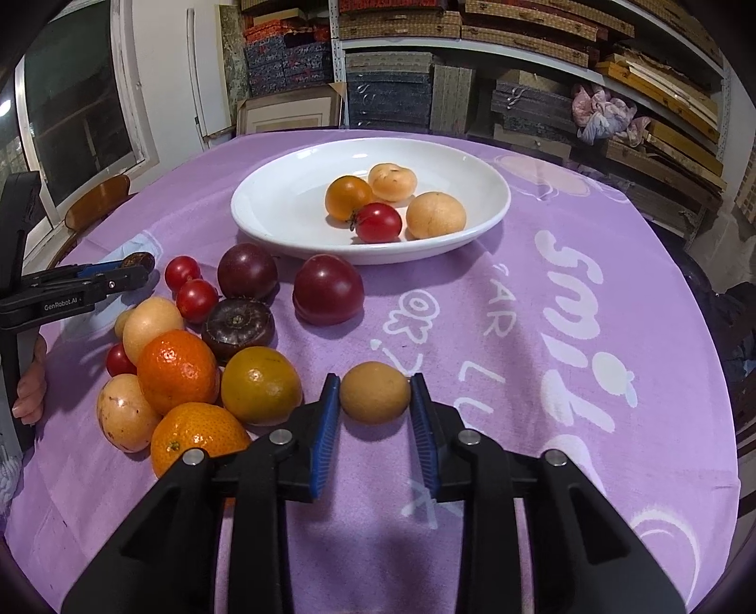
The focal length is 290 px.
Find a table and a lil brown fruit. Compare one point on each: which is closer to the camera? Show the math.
Table: pixel (544, 302), depth ≈ 17.9 cm
Lil brown fruit: pixel (374, 392), depth ≈ 11.1 cm
Depths: 11.1 < 17.9
Closer to the camera: lil brown fruit
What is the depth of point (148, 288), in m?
0.21
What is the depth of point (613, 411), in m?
0.12
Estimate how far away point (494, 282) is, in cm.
17.6
